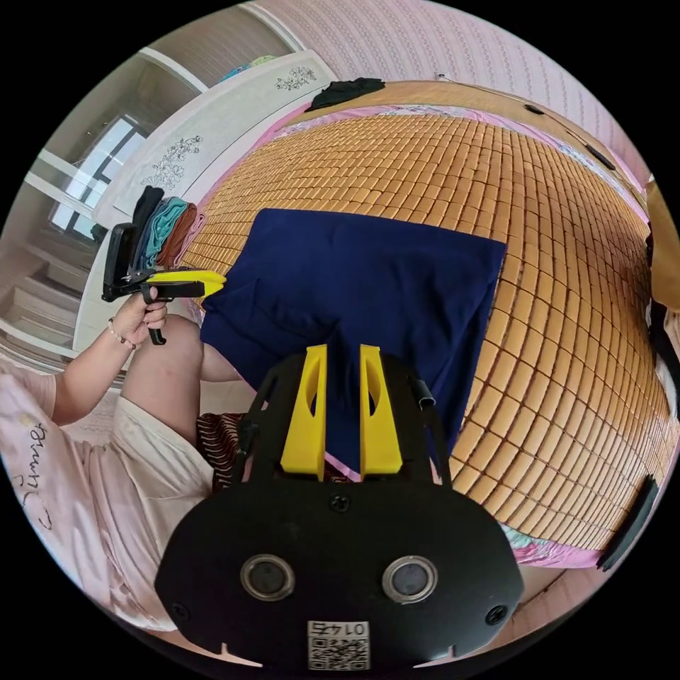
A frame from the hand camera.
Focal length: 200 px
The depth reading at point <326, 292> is 22.1 cm.
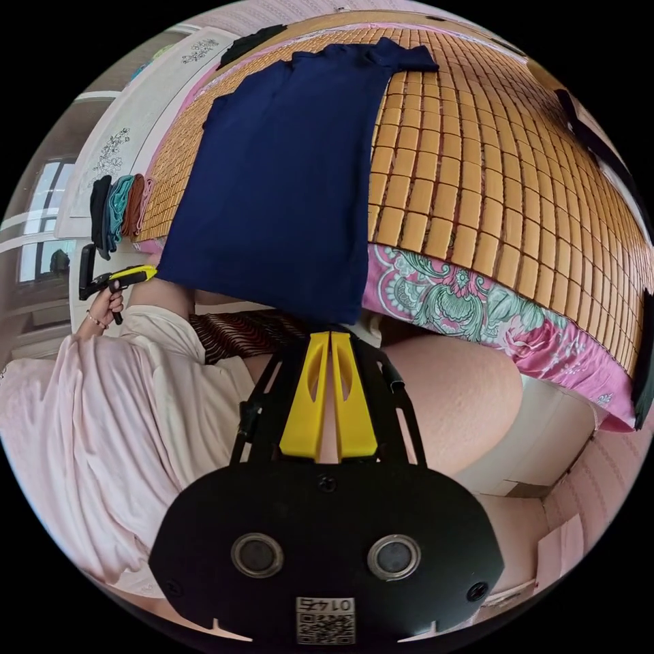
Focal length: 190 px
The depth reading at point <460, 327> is 15.0 cm.
